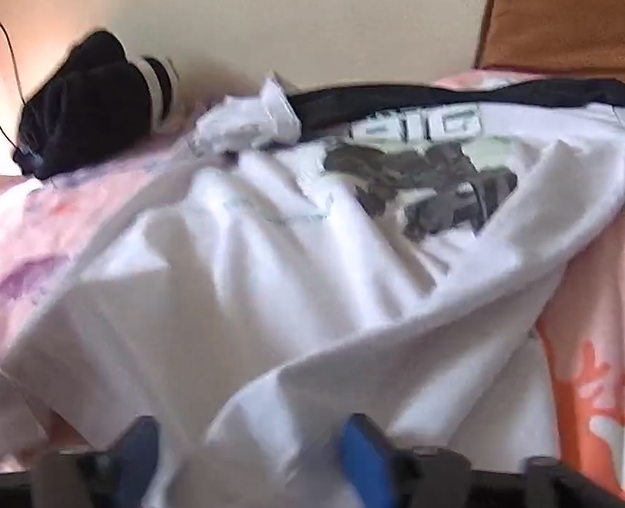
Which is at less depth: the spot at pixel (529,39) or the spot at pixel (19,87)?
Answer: the spot at pixel (529,39)
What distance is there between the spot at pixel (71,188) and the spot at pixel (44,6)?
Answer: roughly 18.1 inches
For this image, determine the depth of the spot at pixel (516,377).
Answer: roughly 7.2 inches
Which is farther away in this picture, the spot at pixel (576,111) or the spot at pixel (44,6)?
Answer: the spot at pixel (44,6)
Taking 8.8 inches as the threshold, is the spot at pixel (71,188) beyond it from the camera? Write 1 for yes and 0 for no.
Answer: 1
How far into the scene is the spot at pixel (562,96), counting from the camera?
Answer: roughly 16.0 inches
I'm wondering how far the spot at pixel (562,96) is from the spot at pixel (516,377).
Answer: roughly 12.4 inches
